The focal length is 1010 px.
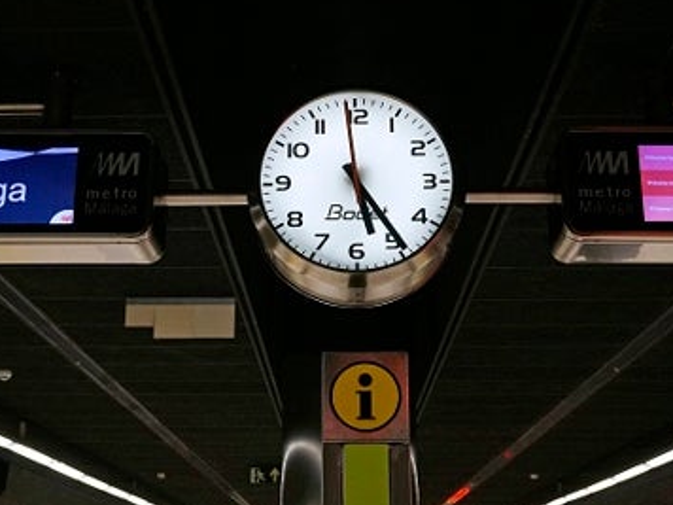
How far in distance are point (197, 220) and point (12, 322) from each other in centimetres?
235

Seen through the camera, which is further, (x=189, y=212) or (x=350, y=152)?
(x=189, y=212)

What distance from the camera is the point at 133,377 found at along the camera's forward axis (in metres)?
8.43

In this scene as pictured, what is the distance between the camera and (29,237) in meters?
2.82

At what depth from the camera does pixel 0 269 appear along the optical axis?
5649 millimetres

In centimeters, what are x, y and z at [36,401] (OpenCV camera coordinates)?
(-278, 139, 942)

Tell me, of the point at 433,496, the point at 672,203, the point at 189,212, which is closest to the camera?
the point at 672,203

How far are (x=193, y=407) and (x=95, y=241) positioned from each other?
7.18 m

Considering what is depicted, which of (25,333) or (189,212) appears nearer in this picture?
(189,212)

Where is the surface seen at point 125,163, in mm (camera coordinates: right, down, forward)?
(-597, -252, 2868)

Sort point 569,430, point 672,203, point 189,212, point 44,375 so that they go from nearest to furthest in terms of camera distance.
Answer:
point 672,203 < point 189,212 < point 44,375 < point 569,430

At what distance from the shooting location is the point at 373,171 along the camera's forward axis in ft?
9.68

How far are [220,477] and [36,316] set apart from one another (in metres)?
9.00

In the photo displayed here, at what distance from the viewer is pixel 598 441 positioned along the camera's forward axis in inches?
460

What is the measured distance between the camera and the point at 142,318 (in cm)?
621

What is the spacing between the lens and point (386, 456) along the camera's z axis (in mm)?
3393

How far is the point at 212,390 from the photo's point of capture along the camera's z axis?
29.5 feet

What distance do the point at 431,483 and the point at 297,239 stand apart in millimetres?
13652

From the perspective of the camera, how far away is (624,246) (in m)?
2.78

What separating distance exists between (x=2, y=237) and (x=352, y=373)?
141 cm

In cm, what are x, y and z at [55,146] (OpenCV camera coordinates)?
(-81, -30, 291)

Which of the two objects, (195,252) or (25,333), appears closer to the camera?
(195,252)

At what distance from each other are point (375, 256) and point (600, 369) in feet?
19.1
